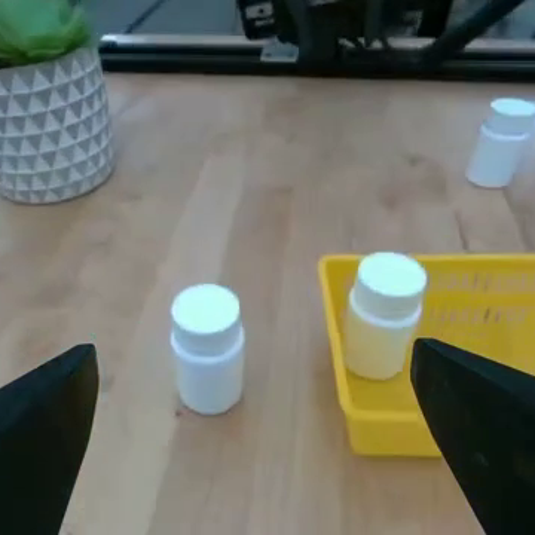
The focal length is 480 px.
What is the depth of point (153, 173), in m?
0.476
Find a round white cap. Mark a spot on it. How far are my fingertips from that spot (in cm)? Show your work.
Where the fingertips would meet: pixel (252, 357), depth ≈ 11.0 cm
Round white cap: pixel (390, 277), depth ≈ 24.8 cm
Ahead = object depth − fingertip depth = 24.8 − 11.0 = 13.8 cm
Right of the fingertips ≈ 8.4 cm
Down from the fingertips ≈ -1.7 cm
Total distance = √(ahead² + right² + down²) = √(13.8² + 8.4² + (-1.7)²) = 16.2 cm
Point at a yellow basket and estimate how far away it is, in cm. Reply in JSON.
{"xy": [522, 306], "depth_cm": 29.2}
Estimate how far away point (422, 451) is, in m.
0.239
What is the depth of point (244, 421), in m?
0.271
